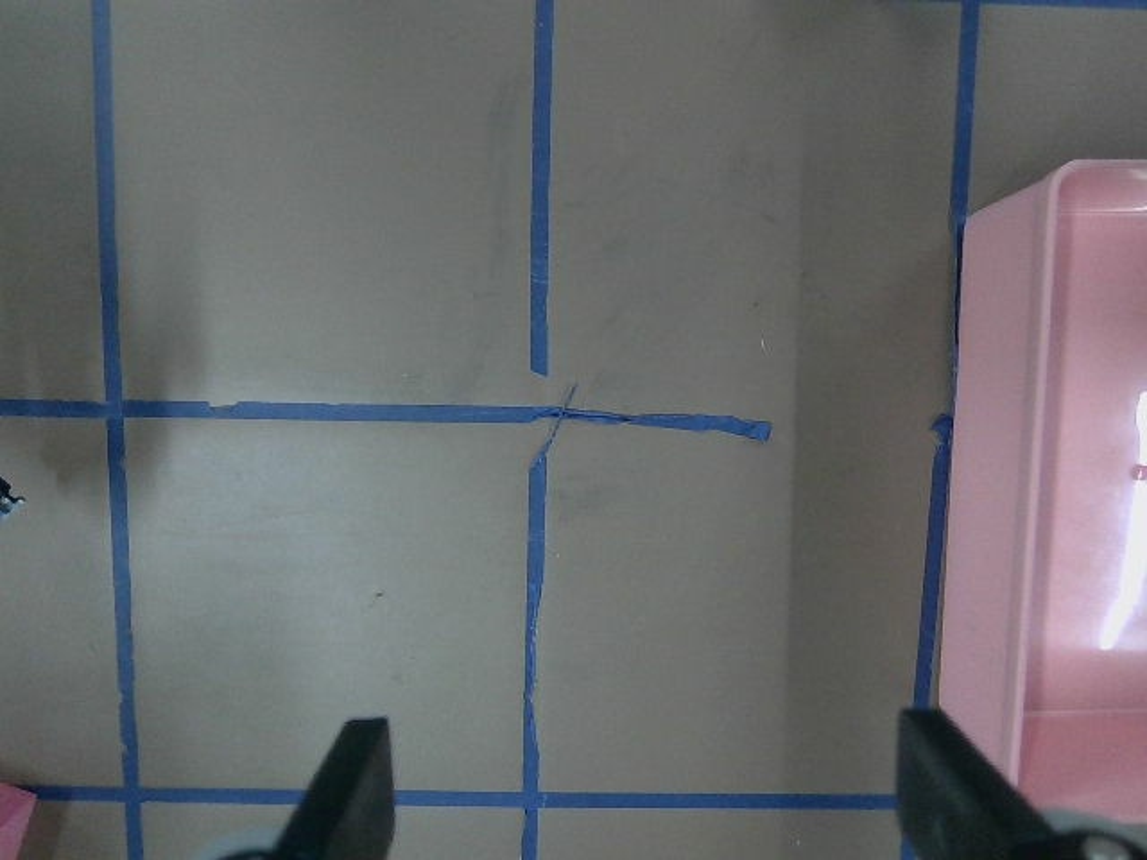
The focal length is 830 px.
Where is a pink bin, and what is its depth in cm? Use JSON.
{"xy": [1045, 608], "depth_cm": 49.6}
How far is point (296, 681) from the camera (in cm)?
49.8
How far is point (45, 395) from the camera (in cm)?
47.4
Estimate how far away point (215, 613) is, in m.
0.49
